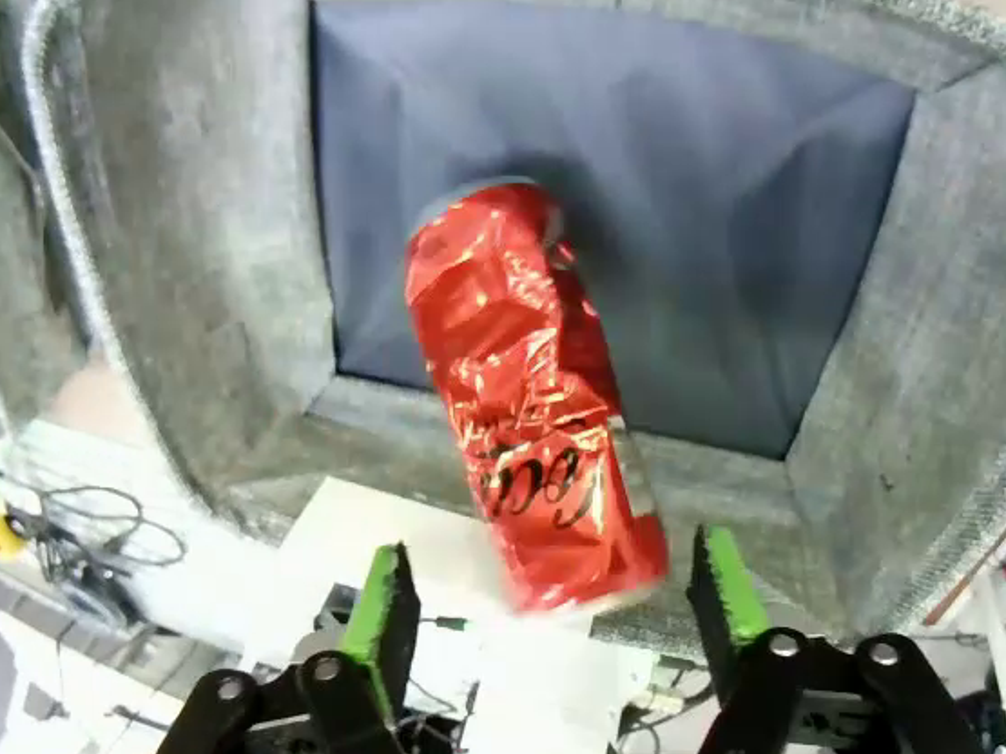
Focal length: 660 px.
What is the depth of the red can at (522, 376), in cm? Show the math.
True size ≈ 13.4 cm
Opposite edges: (466, 196), (594, 602)
Apparent size = √((594 − 466)² + (602 − 196)²) = 426 px
Depth = focal length × true size ÷ apparent size = 660 × 13.4 ÷ 426 = 20.8 cm
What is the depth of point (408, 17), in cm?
18.5
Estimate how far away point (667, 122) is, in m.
0.193
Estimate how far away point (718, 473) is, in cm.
27.1
